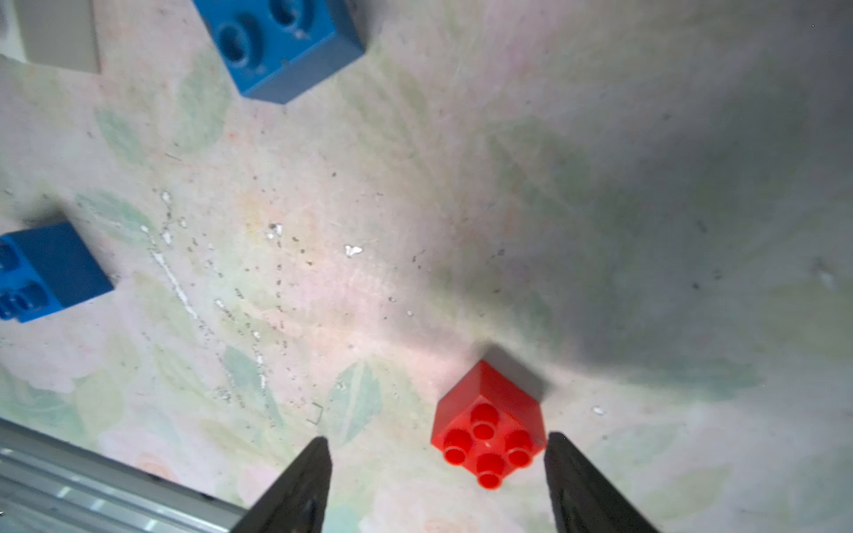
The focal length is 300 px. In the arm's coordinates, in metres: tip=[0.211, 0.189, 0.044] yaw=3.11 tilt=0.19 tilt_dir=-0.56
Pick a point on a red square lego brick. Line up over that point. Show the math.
Red square lego brick: at (490, 426)
Where the gripper would land: (443, 371)
Offset right in the image ≈ 0.020 m
Offset up in the image ≈ -0.004 m
Image right, in the arm's axes = (cos(yaw), sin(yaw)) = (cos(3.11), sin(3.11)) = (-1.000, 0.032)
Image up, in the arm's axes = (-sin(yaw), cos(yaw)) = (-0.032, -1.000)
Move = offset right × image right + offset up × image up = 0.020 × (-1.000, 0.032) + (-0.004) × (-0.032, -1.000) = (-0.020, 0.005) m
New position = tip + move = (0.211, 0.189) + (-0.020, 0.005) = (0.191, 0.194) m
Distance to move = √((-0.020)² + 0.005²) = 0.021 m
Lined up already (within 0.02 m)? 0.021 ≥ 0.02, so no
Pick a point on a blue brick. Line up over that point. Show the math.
Blue brick: at (285, 43)
Where the gripper would land: (443, 371)
Offset right in the image ≈ -0.039 m
Offset up in the image ≈ 0.105 m
Image right, in the arm's axes = (cos(yaw), sin(yaw)) = (cos(3.11), sin(3.11)) = (-1.000, 0.032)
Image up, in the arm's axes = (-sin(yaw), cos(yaw)) = (-0.032, -1.000)
Move = offset right × image right + offset up × image up = -0.039 × (-1.000, 0.032) + 0.105 × (-0.032, -1.000) = (0.036, -0.106) m
New position = tip + move = (0.211, 0.189) + (0.036, -0.106) = (0.247, 0.083) m
Distance to move = √(0.036² + (-0.106)²) = 0.112 m
Lined up already (within 0.02 m)? 0.112 ≥ 0.02, so no
